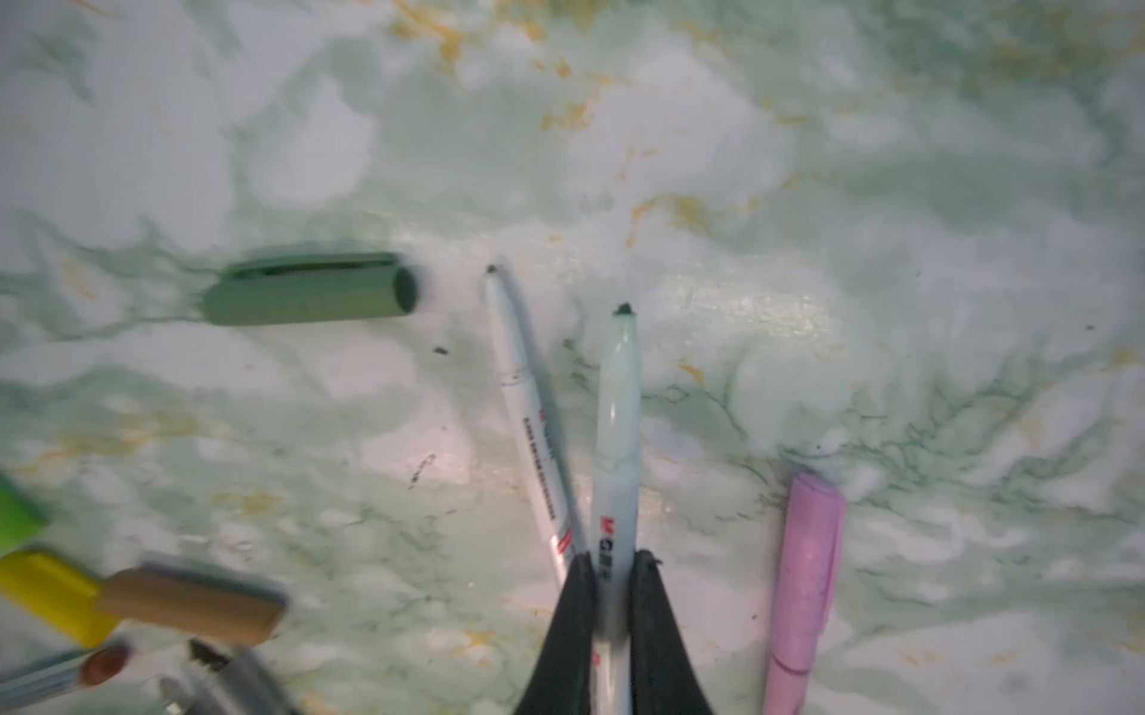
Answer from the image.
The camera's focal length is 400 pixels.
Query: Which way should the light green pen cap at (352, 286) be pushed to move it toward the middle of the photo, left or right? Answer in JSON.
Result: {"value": "right"}
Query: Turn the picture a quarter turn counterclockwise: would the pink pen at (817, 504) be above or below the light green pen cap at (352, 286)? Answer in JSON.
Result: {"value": "above"}
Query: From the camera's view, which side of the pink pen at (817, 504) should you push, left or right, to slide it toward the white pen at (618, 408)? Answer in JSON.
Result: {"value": "right"}
